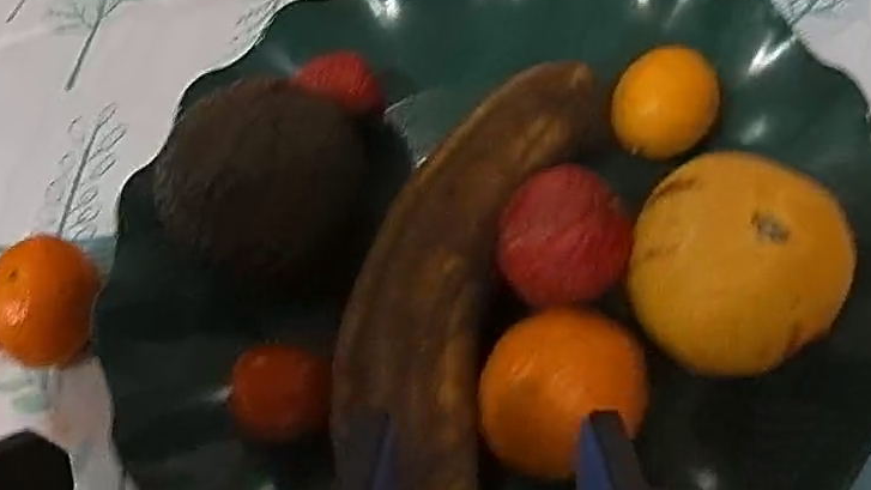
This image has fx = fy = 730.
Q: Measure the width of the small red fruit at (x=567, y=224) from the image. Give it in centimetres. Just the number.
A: 3.2
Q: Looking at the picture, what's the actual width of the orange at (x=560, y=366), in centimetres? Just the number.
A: 3.8
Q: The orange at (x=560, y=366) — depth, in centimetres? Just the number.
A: 15.8
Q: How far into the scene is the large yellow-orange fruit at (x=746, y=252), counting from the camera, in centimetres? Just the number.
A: 15.1
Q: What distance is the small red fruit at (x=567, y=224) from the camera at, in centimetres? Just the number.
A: 16.6
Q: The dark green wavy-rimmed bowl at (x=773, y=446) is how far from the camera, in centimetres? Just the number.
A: 15.8
